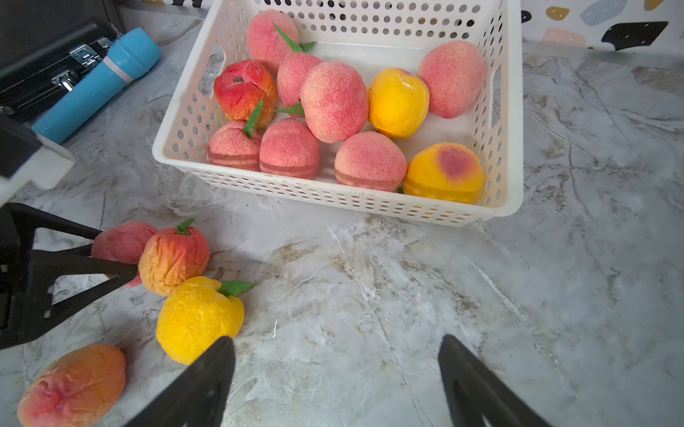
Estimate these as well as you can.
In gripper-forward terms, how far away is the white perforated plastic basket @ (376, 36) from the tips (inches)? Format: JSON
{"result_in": 13.2}

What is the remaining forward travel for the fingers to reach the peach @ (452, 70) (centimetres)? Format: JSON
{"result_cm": 21.8}

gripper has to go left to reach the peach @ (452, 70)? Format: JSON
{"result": false}

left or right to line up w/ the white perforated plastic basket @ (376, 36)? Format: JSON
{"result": "right"}

